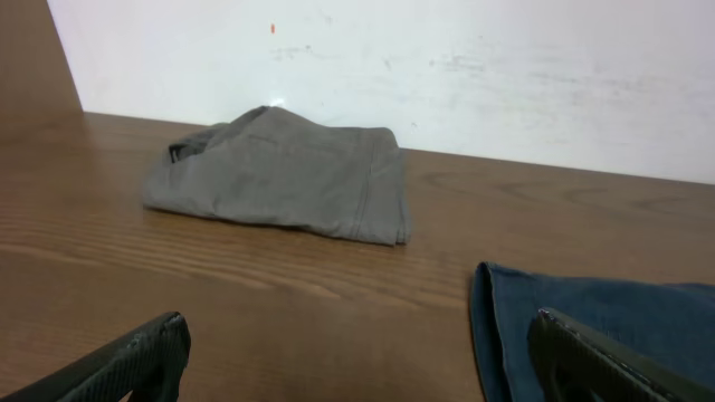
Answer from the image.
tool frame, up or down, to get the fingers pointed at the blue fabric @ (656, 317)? Down.
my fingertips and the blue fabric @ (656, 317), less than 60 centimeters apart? Yes.
